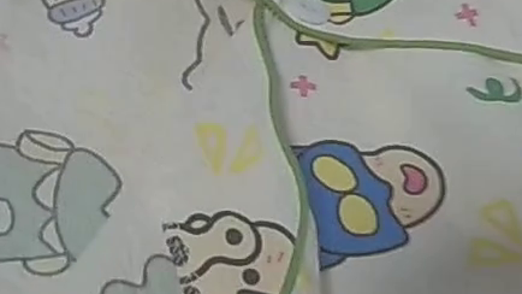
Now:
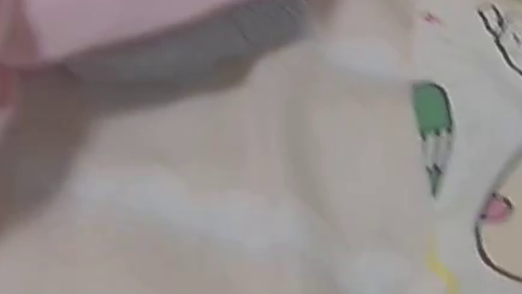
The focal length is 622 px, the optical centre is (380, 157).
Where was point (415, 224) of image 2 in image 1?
out of view
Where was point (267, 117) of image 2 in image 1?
out of view
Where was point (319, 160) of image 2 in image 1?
out of view
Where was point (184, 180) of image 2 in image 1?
out of view
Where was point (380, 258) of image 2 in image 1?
out of view
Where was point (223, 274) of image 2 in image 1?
out of view
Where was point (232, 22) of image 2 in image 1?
out of view
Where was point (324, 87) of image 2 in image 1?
out of view
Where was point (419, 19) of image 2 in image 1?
out of view
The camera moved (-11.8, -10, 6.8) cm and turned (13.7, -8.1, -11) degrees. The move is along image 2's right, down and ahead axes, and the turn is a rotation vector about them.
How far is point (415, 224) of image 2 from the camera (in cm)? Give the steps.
In image 1: out of view, so can't triangulate
Depth: about 17.8 cm
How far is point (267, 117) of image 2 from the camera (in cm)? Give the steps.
In image 1: out of view, so can't triangulate
Depth: about 19.2 cm
